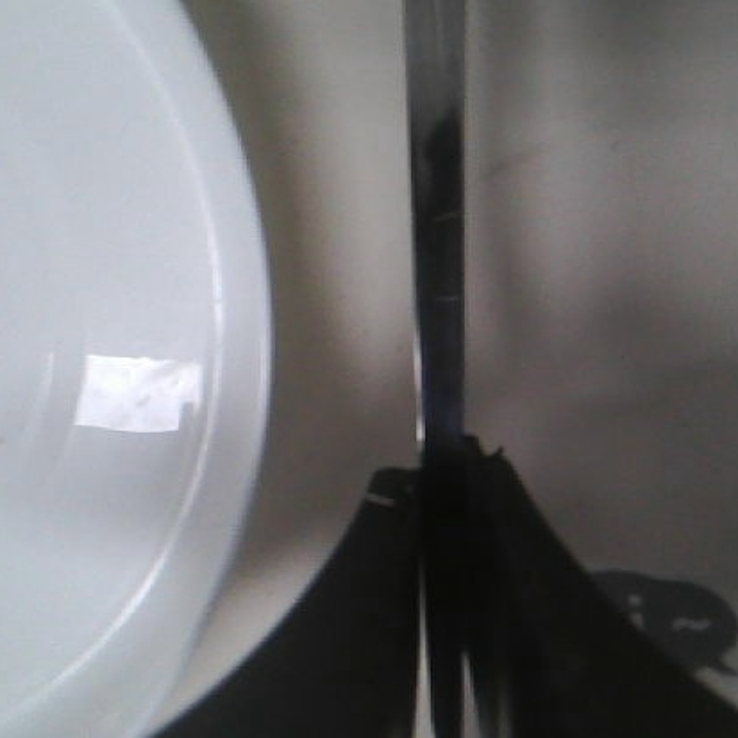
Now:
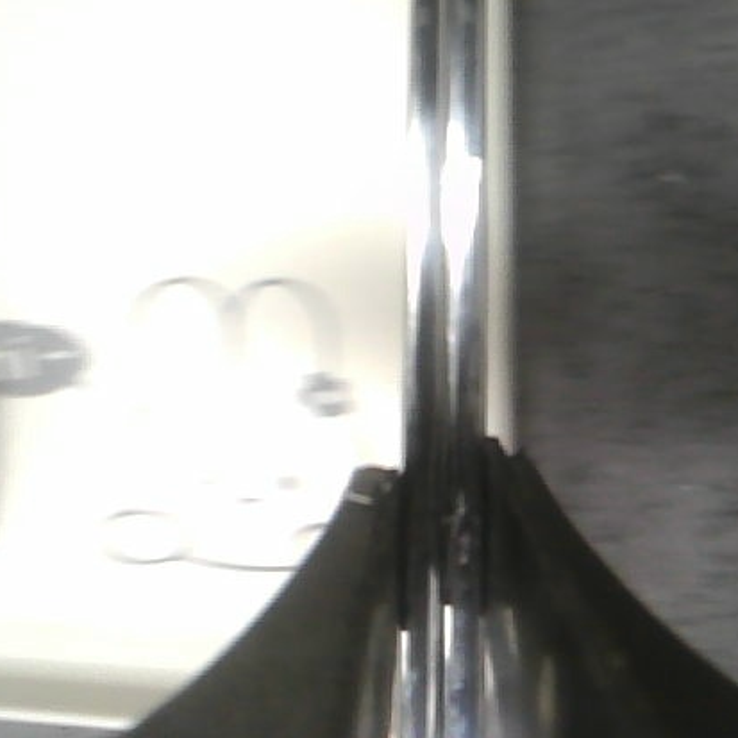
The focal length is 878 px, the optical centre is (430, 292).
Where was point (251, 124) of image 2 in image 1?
out of view
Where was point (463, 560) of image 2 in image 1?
moved
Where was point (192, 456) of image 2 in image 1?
out of view
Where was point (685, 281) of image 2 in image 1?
out of view
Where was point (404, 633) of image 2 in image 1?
moved
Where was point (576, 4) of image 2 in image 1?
out of view
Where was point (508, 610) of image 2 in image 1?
on the gripper
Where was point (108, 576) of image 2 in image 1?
out of view
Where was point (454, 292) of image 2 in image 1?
moved
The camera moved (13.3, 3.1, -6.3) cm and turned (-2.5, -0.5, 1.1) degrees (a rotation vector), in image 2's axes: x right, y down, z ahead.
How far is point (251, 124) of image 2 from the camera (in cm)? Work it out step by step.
Same point in image 1: out of view, so can't triangulate
Depth ≈ 19.6 cm
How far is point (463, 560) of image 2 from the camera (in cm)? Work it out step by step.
Same point in image 1: it moved, so can't triangulate
Depth ≈ 11.5 cm
